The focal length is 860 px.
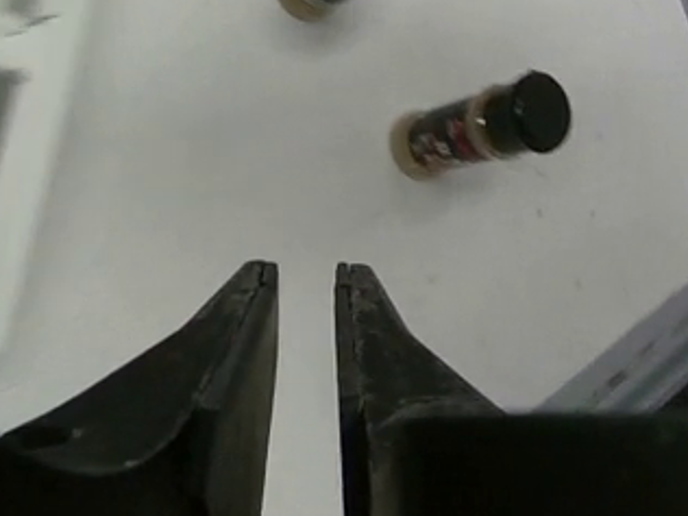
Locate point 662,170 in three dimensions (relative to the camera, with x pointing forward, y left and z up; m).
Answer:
(0.630, -0.236, 0.065)

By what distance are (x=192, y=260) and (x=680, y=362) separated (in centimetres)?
37.7

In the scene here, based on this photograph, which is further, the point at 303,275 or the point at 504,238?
the point at 504,238

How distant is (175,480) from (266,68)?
0.407 metres

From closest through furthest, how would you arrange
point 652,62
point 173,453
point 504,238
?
point 173,453, point 504,238, point 652,62

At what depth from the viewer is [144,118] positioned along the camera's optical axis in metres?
0.415

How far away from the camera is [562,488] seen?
1.30 inches

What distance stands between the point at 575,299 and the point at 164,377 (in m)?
0.506

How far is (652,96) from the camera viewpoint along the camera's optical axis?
0.631 meters

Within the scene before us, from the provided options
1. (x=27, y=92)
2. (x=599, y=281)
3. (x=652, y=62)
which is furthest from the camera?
(x=652, y=62)

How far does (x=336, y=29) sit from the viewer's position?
1.576 feet

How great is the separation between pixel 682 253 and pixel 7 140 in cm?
51.9

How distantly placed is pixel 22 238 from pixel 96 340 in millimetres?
147

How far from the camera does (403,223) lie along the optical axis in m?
0.497

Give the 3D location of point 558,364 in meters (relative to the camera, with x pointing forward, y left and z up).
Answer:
(0.556, -0.137, -0.067)

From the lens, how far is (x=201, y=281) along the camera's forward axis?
42.6 cm

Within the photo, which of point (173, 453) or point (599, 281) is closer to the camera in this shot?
point (173, 453)

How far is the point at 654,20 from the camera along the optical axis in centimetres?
63.9

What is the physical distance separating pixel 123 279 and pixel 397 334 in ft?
1.040

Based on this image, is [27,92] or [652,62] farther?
[652,62]

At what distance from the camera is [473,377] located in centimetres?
51.7

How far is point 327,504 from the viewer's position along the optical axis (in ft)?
1.499

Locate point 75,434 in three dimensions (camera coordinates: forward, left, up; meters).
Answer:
(0.075, 0.023, -0.015)
